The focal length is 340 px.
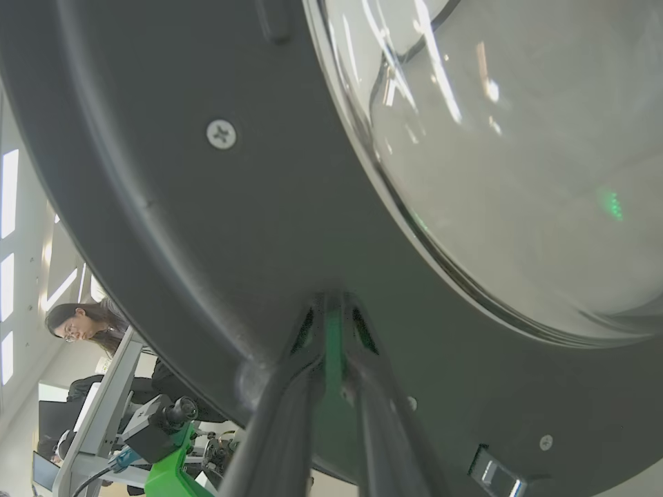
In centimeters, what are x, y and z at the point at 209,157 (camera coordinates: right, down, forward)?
(-3.6, -2.7, 9.8)

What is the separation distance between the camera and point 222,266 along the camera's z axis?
0.10 metres

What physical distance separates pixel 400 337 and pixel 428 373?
18 mm

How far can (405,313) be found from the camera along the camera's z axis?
12.2 cm

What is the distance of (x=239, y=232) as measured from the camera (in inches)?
4.09

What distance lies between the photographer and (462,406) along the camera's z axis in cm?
13.2

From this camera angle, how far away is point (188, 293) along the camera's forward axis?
0.333 feet

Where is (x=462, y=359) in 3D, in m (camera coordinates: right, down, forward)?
(0.050, 0.042, 0.130)

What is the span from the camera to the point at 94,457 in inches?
30.24

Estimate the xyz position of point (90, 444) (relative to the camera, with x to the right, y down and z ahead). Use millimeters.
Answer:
(-596, 486, 796)

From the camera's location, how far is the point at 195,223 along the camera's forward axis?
100 millimetres

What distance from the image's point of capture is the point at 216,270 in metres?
0.10

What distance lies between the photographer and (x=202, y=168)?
0.322ft

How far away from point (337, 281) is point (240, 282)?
3.1 centimetres
